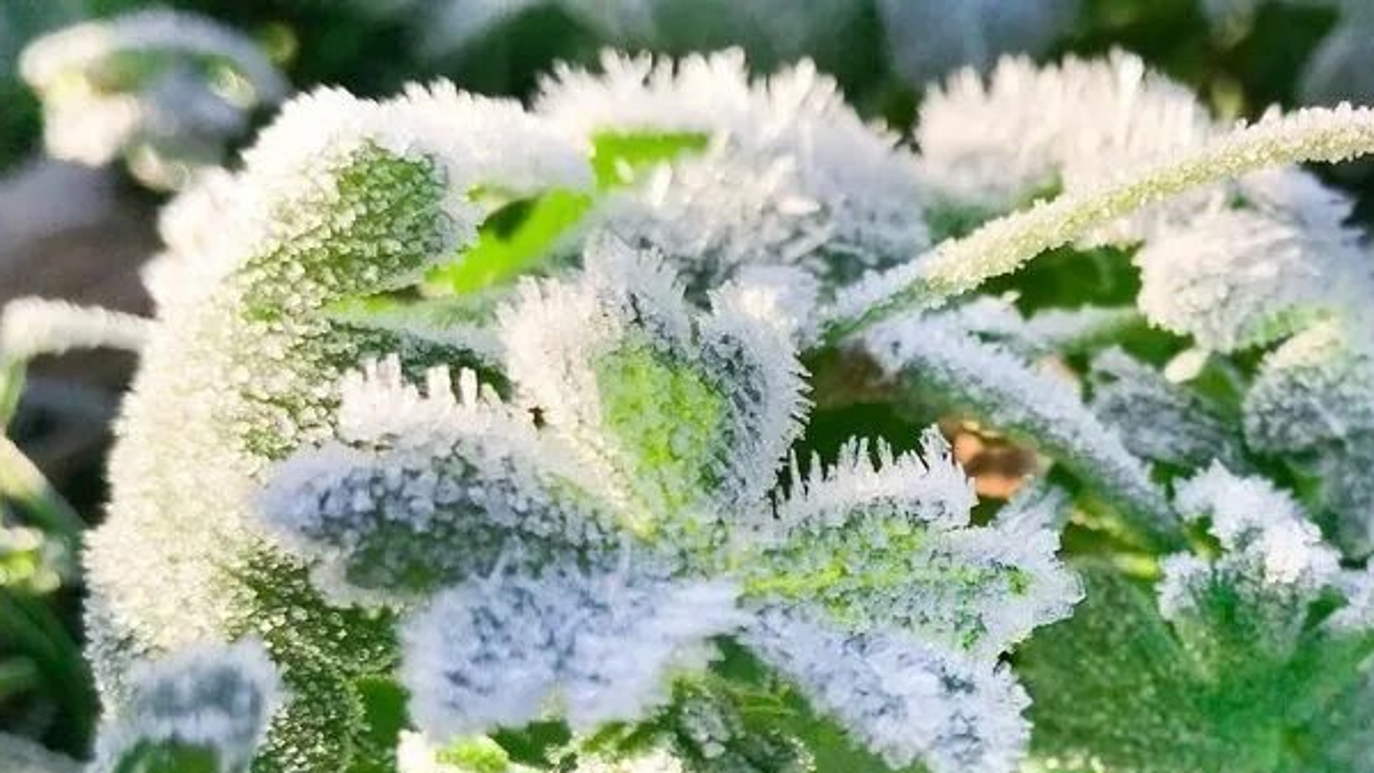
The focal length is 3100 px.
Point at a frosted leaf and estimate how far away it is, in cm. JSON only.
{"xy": [285, 379], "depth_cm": 13.5}
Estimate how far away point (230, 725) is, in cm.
12.1
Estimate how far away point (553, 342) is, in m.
0.127
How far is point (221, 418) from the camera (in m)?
0.135
